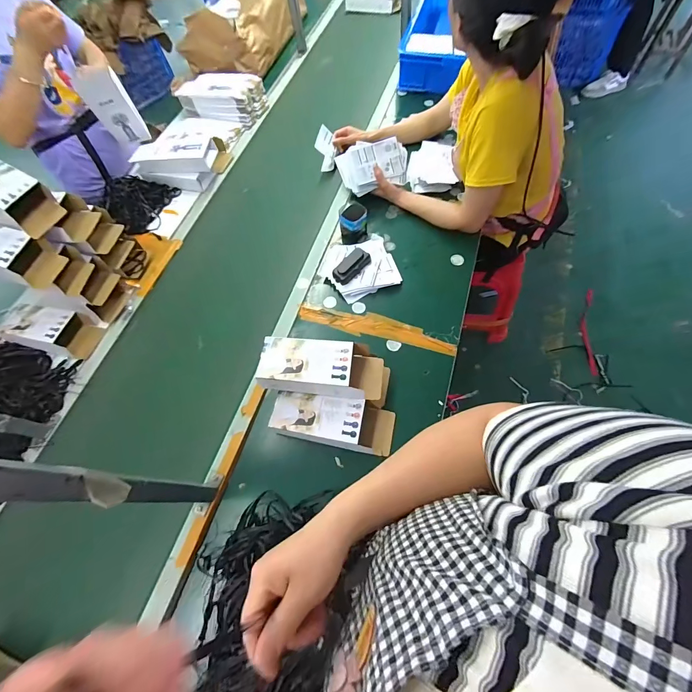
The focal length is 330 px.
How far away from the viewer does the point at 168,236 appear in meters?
1.012

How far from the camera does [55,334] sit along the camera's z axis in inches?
32.60

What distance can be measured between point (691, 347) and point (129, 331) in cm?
209.9

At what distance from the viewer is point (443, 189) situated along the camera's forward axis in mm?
982

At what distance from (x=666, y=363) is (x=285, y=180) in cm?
177.9

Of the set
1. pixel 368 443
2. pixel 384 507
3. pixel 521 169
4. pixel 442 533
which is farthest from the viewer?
pixel 521 169

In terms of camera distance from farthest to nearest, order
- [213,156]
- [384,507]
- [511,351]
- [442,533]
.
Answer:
1. [511,351]
2. [213,156]
3. [384,507]
4. [442,533]

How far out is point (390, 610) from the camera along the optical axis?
0.765 ft

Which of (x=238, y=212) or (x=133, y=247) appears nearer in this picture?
(x=133, y=247)

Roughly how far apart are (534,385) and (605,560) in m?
1.481

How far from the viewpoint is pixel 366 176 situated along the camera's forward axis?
91.7 centimetres

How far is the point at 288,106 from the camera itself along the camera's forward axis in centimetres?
125.4

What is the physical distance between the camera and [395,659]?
19.9cm

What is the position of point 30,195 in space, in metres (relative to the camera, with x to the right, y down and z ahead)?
(-0.723, -0.346, 0.750)

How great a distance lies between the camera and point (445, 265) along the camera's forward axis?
2.897 feet

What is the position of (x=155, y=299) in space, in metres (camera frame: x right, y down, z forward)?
(-0.529, -0.129, 0.909)

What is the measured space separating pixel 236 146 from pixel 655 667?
1.441m

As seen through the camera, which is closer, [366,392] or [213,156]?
[366,392]

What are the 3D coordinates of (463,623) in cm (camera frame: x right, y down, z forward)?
(6.7, 15.8, 18.6)

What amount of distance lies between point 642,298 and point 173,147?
6.712 feet

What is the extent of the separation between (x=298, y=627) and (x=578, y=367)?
155.9cm

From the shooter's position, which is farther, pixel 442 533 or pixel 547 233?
pixel 547 233

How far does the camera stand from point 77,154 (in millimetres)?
1024
